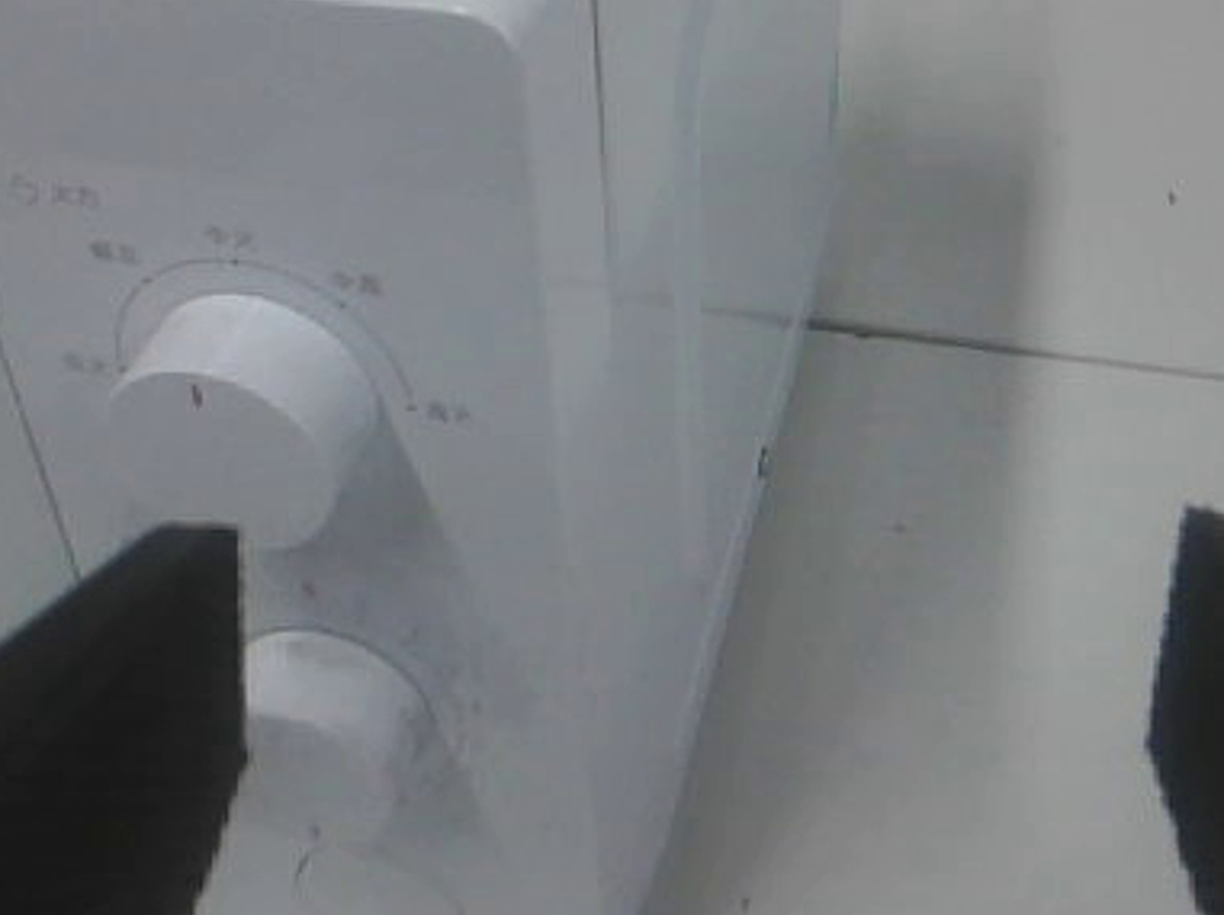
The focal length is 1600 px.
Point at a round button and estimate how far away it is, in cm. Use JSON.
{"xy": [239, 412], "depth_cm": 22.8}
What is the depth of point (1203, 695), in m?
0.112
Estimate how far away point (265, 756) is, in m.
0.275
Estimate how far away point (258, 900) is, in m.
0.336
